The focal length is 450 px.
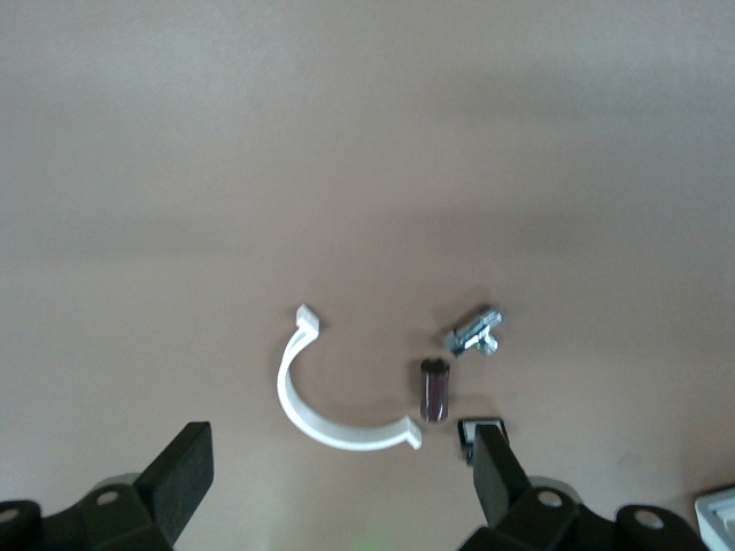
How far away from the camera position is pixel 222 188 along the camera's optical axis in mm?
384

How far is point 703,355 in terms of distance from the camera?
1.479 ft

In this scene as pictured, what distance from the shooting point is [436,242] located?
0.403 metres

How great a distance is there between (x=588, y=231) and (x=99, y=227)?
0.441 meters

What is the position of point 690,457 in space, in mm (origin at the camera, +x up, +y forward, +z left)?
(-205, 510, -369)

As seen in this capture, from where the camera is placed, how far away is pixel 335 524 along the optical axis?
0.566 meters

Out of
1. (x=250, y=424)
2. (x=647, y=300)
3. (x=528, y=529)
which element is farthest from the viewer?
(x=250, y=424)

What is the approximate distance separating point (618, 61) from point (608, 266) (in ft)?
0.571

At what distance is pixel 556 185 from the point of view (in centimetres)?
37.9

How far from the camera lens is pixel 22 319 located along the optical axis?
44.3cm

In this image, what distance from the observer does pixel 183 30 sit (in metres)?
0.333

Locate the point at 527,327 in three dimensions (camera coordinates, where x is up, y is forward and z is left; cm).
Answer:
(-4.7, 43.9, -15.5)

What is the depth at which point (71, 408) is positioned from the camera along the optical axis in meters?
0.491

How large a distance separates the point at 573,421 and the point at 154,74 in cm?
52.6

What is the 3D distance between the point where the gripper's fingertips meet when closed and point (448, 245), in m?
0.270

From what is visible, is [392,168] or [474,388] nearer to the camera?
[392,168]

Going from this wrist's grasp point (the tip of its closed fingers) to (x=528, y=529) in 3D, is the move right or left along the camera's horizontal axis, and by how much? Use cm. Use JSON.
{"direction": "right", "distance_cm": 4.4}

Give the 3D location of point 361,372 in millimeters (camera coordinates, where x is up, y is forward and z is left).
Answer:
(-96, 465, 10)

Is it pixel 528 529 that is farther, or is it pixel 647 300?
pixel 647 300

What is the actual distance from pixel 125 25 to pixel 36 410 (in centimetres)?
41.9

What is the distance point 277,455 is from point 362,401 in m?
0.129

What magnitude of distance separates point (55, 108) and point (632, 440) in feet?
2.143

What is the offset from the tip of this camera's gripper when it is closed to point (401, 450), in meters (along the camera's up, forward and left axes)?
(-0.133, 0.346, -0.045)

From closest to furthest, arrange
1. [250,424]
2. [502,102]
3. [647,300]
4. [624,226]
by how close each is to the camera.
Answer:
1. [502,102]
2. [624,226]
3. [647,300]
4. [250,424]

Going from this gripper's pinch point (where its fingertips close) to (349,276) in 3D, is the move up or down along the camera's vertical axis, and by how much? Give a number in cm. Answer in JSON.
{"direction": "up", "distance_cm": 6.6}

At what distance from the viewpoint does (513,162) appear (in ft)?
1.220

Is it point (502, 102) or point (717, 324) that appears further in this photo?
point (717, 324)
